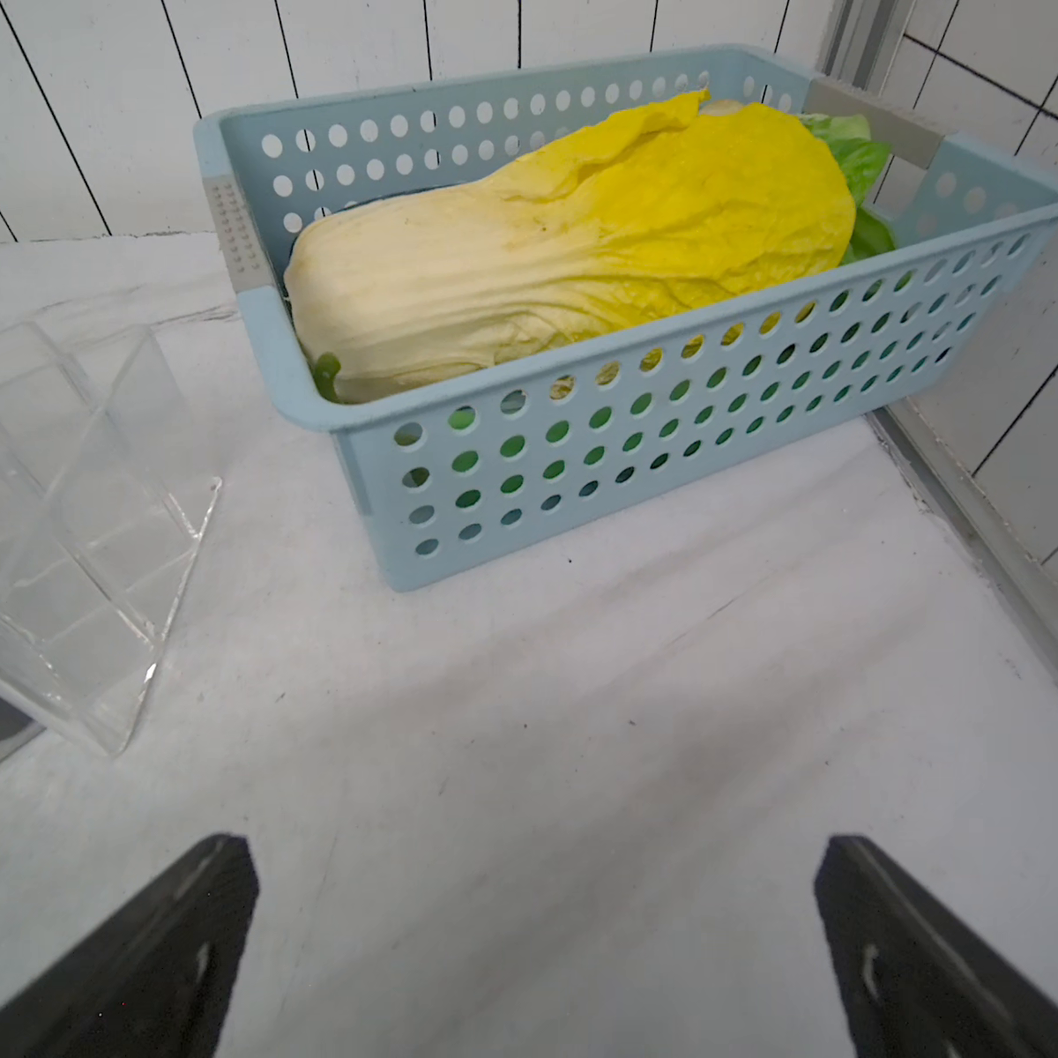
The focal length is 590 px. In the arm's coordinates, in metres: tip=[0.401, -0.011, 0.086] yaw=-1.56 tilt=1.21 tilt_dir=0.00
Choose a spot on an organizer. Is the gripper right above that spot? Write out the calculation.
Organizer: at (486, 460)
Where the gripper would land: (530, 956)
Offset right in the image ≈ -0.016 m
Offset up in the image ≈ 0.104 m
Image right, in the arm's axes = (cos(yaw), sin(yaw)) = (cos(-1.56), sin(-1.56)) = (0.011, -1.000)
Image up, in the arm's axes = (-sin(yaw), cos(yaw)) = (1.000, 0.011)
Move = offset right × image right + offset up × image up = -0.016 × (0.011, -1.000) + 0.104 × (1.000, 0.011) = (0.104, 0.017) m
New position = tip + move = (0.401, -0.011) + (0.104, 0.017) = (0.505, 0.006) m
Distance to move = √(0.104² + 0.017²) = 0.105 m
Lined up (within 0.02 m)? 0.105 ≥ 0.02, so no
